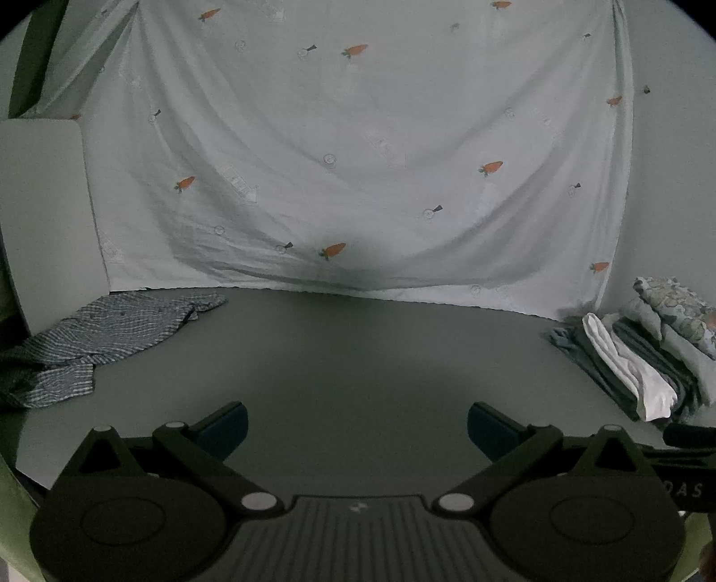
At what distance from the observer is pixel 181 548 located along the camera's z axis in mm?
41

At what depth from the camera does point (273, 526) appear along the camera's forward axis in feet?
0.169
